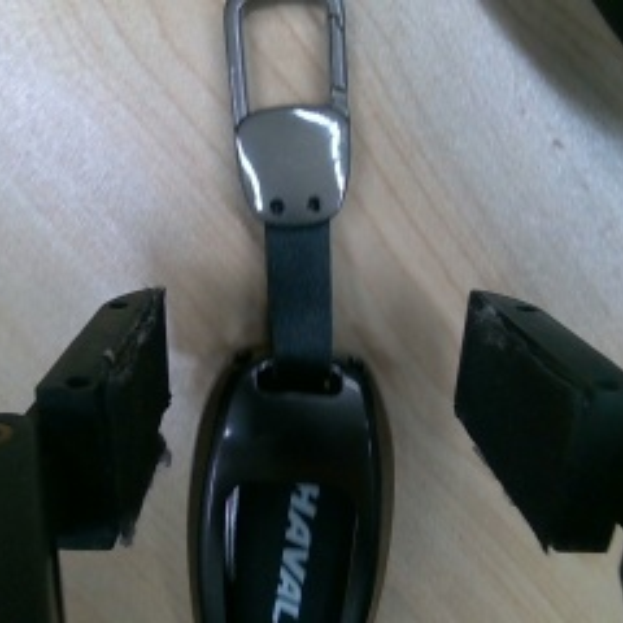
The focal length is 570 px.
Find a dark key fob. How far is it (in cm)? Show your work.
Position in the image: (292, 497)
Opposite edges: (193, 489), (390, 489)
Apparent span = 390 - 193 = 197 px
Physical span ~ 3.8 cm
Depth = focal length * physical span / apparent span = 570 * 3.8 / 197 = 11.0 cm
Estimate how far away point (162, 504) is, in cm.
12.9
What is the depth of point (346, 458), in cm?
10.5
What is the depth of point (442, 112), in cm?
10.5
